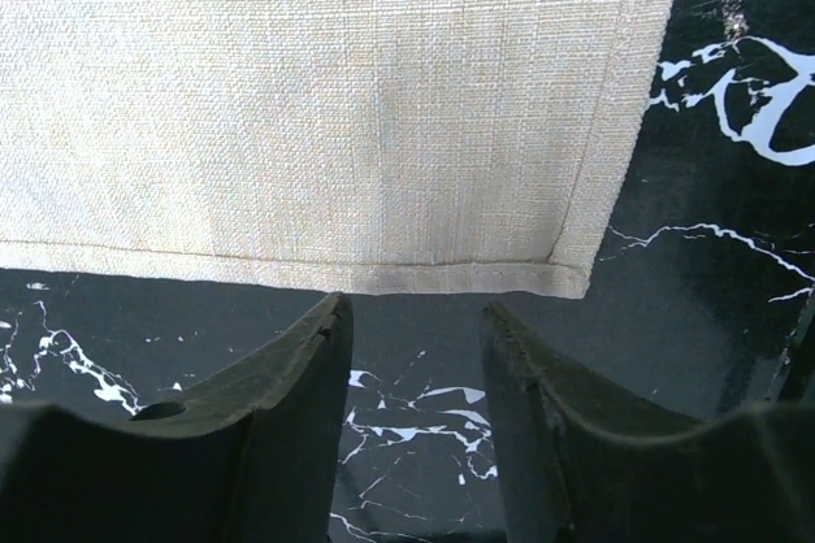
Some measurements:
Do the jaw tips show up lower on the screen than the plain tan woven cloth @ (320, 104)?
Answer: yes
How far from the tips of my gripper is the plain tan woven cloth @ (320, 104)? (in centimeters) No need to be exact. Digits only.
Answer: 6
